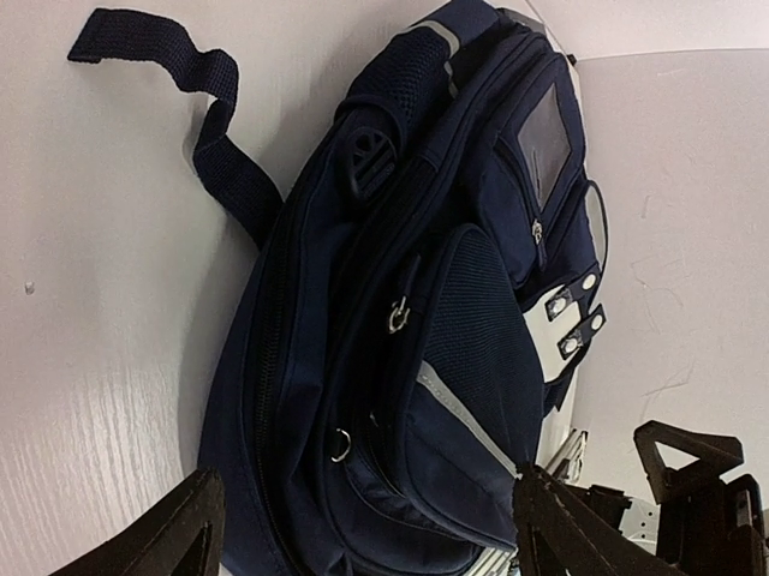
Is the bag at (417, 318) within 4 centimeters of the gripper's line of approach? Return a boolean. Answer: True
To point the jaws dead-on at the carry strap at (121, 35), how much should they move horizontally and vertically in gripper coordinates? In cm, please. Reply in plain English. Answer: The sideways and vertical offset from the gripper's axis to the carry strap at (121, 35) is 9.4 centimeters left and 12.1 centimeters up.
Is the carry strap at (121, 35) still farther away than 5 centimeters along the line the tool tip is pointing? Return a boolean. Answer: True
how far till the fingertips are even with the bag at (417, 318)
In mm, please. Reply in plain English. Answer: Measured along the approach axis, the fingertips are short of the bag at (417, 318) by 82 millimeters.
